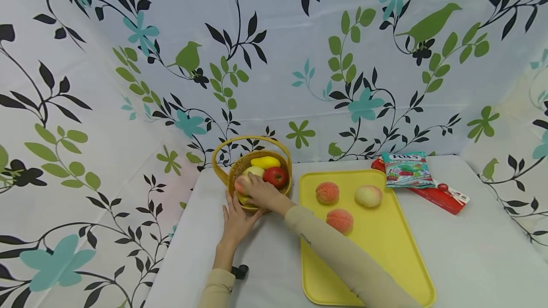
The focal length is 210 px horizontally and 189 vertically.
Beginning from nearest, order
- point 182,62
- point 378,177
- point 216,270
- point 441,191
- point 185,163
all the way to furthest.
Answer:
point 216,270, point 182,62, point 441,191, point 378,177, point 185,163

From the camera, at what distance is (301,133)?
2.376ft

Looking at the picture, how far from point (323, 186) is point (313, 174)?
4.48 inches

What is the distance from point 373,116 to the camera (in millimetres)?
653

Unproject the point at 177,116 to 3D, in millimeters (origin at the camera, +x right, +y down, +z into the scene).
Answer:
(-328, -135, 676)

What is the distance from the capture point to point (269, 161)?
0.796 meters

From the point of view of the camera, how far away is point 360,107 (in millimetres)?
632

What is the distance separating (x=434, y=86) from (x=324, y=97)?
11.42 inches

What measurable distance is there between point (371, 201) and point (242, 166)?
47.5 cm

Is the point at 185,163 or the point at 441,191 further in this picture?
the point at 185,163

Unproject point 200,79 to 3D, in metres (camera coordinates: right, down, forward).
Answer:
(-0.220, -0.237, 0.589)

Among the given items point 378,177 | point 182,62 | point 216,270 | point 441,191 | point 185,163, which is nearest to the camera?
point 216,270

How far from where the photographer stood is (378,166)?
738 millimetres

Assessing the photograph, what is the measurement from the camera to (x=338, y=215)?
0.576 meters

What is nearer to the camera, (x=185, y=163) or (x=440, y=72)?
(x=440, y=72)

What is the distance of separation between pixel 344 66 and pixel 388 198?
1.532 feet

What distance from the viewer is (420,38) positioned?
47.5 cm

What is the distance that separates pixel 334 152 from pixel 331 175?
0.319 ft

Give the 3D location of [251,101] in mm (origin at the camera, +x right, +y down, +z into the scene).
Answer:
(-80, -178, 633)

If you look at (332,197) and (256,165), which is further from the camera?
(256,165)

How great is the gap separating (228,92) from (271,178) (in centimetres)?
33.9

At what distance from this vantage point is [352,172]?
77.0 centimetres

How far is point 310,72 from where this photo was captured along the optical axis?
1.819ft
